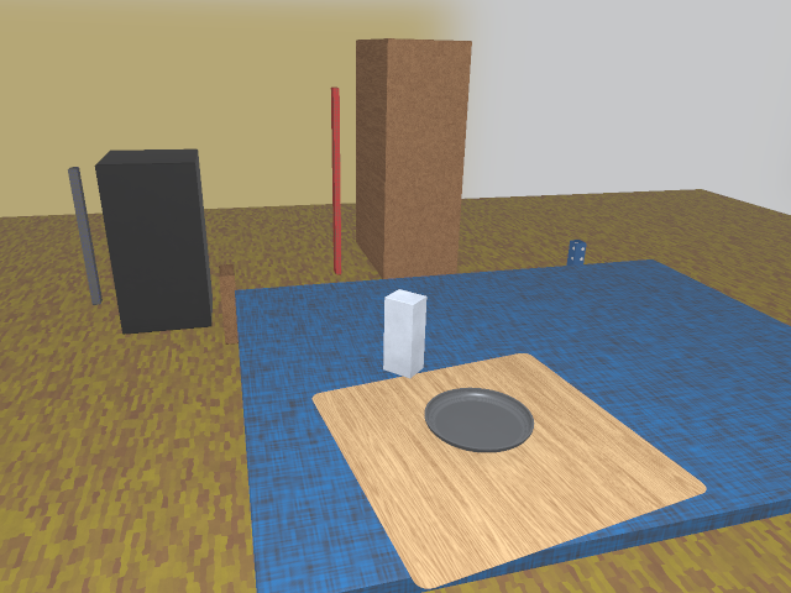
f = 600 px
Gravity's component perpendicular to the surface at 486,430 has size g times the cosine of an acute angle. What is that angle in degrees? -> 0
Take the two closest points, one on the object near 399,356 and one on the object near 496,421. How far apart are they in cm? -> 8.6
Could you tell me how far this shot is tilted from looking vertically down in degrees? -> 68
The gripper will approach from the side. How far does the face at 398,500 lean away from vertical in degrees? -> 90
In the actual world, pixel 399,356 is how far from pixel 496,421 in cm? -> 20.7
